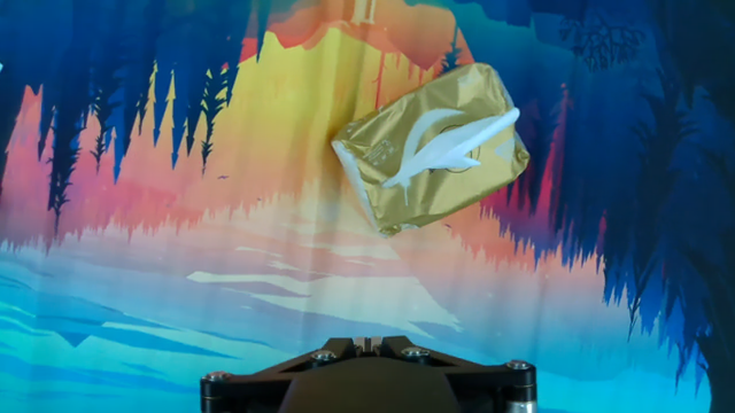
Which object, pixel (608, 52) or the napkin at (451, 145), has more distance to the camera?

pixel (608, 52)

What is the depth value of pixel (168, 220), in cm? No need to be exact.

43 centimetres

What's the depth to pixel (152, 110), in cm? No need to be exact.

42 centimetres

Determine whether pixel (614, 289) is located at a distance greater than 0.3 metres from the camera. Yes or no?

yes

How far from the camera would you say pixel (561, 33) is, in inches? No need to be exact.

17 inches

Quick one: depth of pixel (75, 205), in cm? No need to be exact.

42 centimetres

